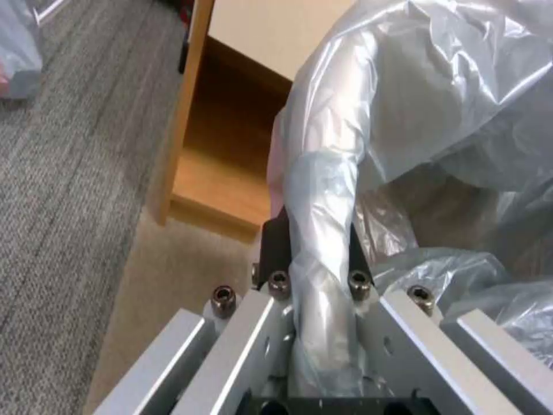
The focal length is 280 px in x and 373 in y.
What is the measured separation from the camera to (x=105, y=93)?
0.53 m

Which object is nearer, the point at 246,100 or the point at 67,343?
the point at 67,343

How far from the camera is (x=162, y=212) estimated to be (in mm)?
448

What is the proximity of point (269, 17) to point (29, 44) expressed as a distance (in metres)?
0.37

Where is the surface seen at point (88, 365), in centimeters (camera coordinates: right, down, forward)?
(-23.6, 14.8, 35.0)

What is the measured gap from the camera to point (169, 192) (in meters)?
0.42

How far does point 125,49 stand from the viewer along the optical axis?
60.1cm

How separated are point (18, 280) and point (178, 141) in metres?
0.24

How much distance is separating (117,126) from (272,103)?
1.016 ft

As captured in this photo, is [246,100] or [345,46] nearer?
[345,46]

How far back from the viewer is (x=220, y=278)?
0.47 metres

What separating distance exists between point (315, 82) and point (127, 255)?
1.333ft

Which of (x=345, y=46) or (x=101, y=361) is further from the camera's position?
(x=101, y=361)

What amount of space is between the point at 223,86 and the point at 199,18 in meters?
0.32

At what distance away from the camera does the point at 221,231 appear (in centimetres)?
49.6

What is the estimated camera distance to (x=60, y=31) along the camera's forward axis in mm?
543

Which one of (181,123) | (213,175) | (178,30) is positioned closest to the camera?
(181,123)

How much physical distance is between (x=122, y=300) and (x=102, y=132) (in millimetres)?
237

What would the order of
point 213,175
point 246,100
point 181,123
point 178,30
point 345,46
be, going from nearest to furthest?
1. point 345,46
2. point 181,123
3. point 213,175
4. point 246,100
5. point 178,30

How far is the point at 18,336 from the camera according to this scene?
331 mm

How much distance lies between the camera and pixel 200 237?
484 mm

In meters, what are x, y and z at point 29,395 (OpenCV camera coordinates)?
(-0.279, 0.158, 0.316)

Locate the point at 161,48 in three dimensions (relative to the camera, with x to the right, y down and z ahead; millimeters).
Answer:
(-268, -277, 649)
